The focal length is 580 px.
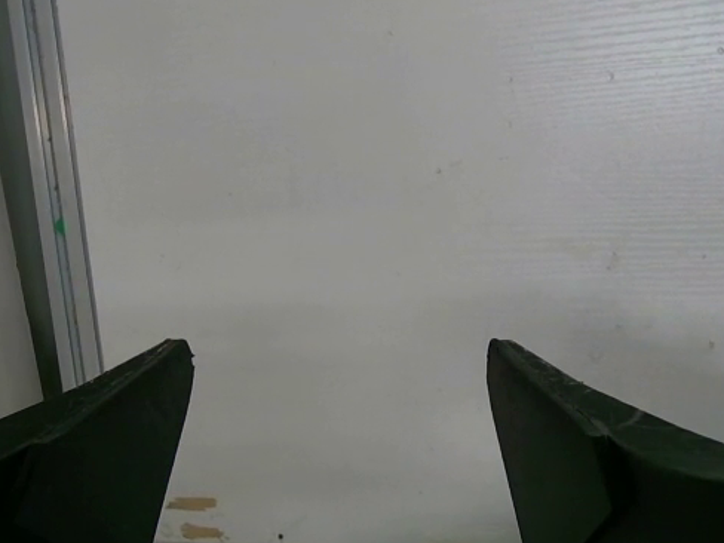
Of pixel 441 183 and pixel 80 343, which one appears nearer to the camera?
pixel 441 183

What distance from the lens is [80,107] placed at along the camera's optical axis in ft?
1.039

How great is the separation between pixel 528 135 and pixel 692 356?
0.450ft

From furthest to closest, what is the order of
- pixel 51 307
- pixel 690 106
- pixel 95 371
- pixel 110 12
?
pixel 51 307 → pixel 95 371 → pixel 110 12 → pixel 690 106

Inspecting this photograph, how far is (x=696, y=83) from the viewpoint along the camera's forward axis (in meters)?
0.272

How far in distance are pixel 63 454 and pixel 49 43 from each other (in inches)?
12.00

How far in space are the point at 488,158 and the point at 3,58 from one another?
29.9 centimetres

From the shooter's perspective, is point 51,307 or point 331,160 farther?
point 51,307

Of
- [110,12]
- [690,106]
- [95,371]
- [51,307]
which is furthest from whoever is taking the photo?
[51,307]

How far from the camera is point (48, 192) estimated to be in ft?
1.131

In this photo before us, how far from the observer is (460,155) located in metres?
0.291

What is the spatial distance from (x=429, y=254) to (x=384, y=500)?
0.141 metres

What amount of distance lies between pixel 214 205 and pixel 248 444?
0.136 meters

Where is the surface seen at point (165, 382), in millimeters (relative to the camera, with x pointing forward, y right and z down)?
(130, -45, 25)

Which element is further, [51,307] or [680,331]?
[51,307]

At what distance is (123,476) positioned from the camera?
0.107 m

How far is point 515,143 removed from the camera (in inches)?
11.28

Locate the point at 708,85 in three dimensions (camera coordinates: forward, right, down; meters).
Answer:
(0.271, 0.161, -0.086)

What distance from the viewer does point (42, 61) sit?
0.323 metres

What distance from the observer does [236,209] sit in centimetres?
31.1

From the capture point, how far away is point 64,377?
0.374 meters

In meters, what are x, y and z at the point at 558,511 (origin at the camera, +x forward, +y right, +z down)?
(0.096, 0.033, 0.040)

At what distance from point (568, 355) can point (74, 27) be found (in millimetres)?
313
